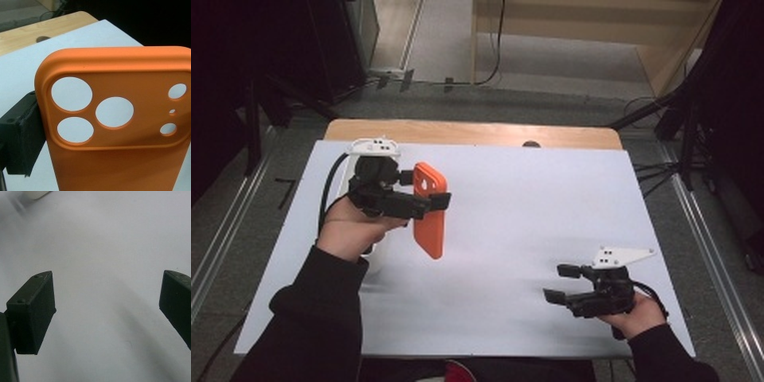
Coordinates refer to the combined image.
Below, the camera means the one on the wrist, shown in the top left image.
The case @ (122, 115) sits 369 mm from the camera.
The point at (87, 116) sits 70 mm from the camera.
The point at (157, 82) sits 63 mm from the camera.
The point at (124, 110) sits 381 mm from the camera.
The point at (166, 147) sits 80 mm from the camera.
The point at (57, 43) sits 465 mm from the camera.
